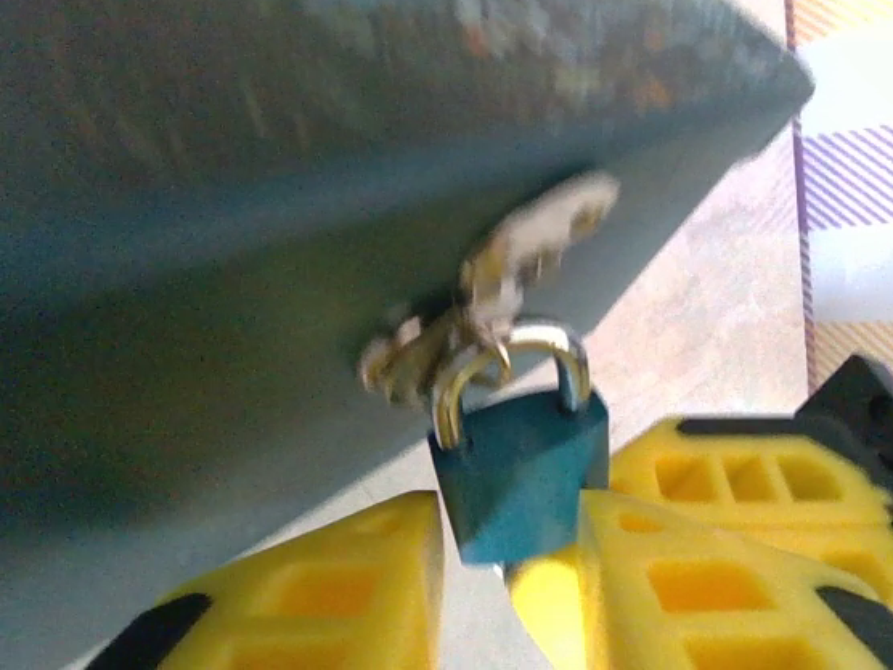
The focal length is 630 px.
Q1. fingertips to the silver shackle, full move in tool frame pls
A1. 0.2 in right, 1.3 in up, 0.0 in forward

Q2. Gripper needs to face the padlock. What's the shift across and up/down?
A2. 0.0 in right, 0.6 in up

